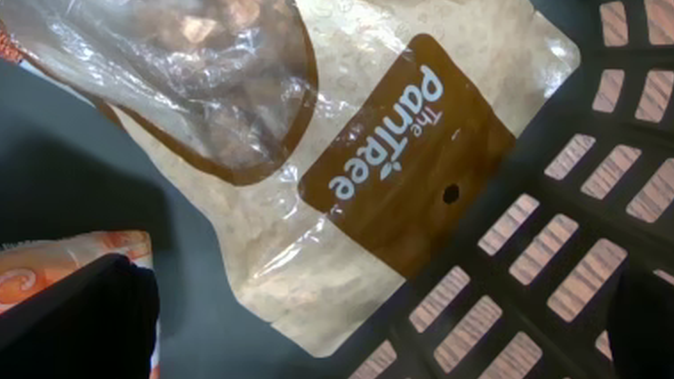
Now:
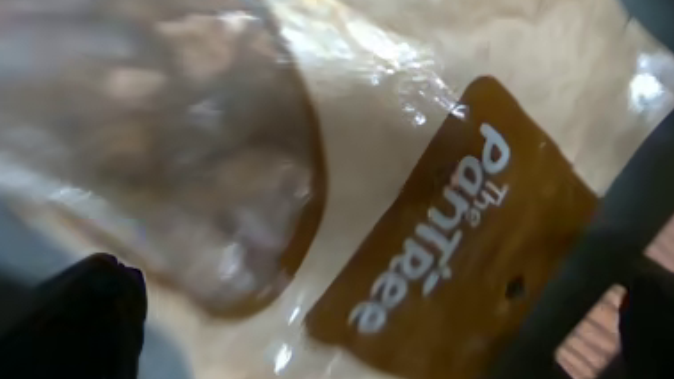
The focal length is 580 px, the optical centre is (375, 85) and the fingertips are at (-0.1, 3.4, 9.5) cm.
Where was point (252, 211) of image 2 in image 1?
[269, 110]
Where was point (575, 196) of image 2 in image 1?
[496, 132]
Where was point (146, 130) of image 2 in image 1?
[203, 56]
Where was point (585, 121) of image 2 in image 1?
[501, 77]
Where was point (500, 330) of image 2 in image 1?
[438, 229]
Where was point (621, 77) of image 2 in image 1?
[529, 50]
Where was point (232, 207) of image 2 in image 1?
[255, 107]
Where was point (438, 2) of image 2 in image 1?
out of view
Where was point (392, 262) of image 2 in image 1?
[358, 151]
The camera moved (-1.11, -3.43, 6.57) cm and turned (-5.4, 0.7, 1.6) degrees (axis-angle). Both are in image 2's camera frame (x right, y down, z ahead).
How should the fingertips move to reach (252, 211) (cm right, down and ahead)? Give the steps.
Match in image 1: (269, 110)
Lens distortion: small
Corrected for the turn = (269, 110) rotated by (5.4, -0.7, -1.6) degrees = (262, 58)
Disparity in y = 58 − 211 = -153 px
Pixels from centre = 58 − 85 = -27 px
Depth = (focal length × move down − pixels from centre × move ahead) ÷ disparity = (580 × (-3.43) − (-27) × 6.57) ÷ (-153) = (-1989.4 − (-177.39)) ÷ (-153) = -1812.01 ÷ (-153) = 11.8 cm
Right of the camera = (x − centre x) × depth ÷ focal length = (252 − 375) × 11.8 ÷ 580 = -2.5 cm
Down from the camera = (y − centre y) × depth ÷ focal length = (211 − 85) × 11.8 ÷ 580 = 2.6 cm
Offset = (right, down, depth) − fingertips = (-2.5, 2.6, 11.8) − (-0.1, 3.4, 9.5) = (-2.4, -0.8, 2.3) cm
Is that point where the fingertips would close? no
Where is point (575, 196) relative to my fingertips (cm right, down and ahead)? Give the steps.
Match in image 1: (496, 132)
Lens distortion: small
Corrected for the turn = (496, 132) rotated by (5.4, -0.7, -1.6) degrees = (489, 74)
Disparity in y = 74 − 196 = -122 px
Pixels from centre = 74 − 85 = -11 px
Depth = (focal length × move down − pixels from centre × move ahead) ÷ disparity = (580 × (-3.43) − (-11) × 6.57) ÷ (-122) = (-1989.4 − (-72.27)) ÷ (-122) = -1917.13 ÷ (-122) = 15.7 cm
Right of the camera = (x − centre x) × depth ÷ focal length = (575 − 375) × 15.7 ÷ 580 = 5.4 cm
Down from the camera = (y − centre y) × depth ÷ focal length = (196 − 85) × 15.7 ÷ 580 = 3.0 cm
Offset = (right, down, depth) − fingertips = (5.4, 3.0, 15.7) − (-0.1, 3.4, 9.5) = (5.5, -0.4, 6.2) cm
Is that point where the fingertips would close? no
